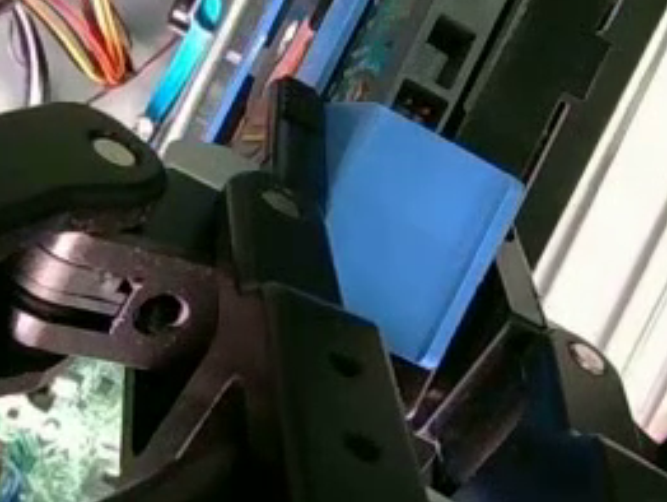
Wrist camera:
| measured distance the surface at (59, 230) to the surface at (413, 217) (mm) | 48 |
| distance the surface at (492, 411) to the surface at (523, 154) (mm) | 35 |
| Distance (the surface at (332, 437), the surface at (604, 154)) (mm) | 414 |
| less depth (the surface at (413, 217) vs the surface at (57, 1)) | surface at (413, 217) |
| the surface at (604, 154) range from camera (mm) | 472 |
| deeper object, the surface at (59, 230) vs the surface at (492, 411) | surface at (492, 411) |
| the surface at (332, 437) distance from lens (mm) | 82 |
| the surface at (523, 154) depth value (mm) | 137 |
